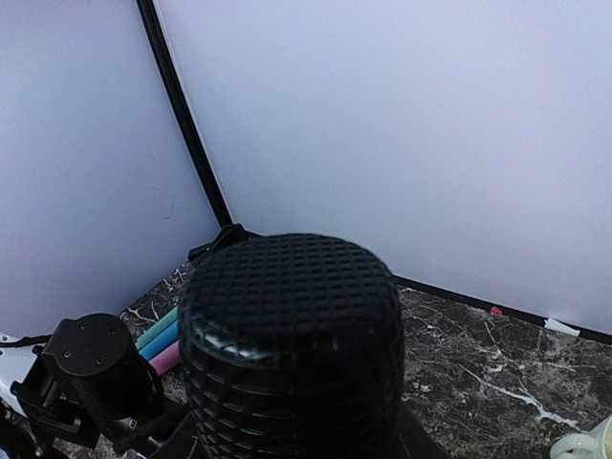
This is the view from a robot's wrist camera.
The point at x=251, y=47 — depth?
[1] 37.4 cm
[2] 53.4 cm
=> 2
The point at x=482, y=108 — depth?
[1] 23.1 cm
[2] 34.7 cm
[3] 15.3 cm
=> 2
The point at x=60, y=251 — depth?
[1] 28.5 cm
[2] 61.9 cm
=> 2
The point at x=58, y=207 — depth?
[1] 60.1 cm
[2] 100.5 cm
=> 1
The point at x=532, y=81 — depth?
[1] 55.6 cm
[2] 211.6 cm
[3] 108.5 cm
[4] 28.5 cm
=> 4
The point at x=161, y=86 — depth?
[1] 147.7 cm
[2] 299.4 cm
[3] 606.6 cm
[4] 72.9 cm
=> 4
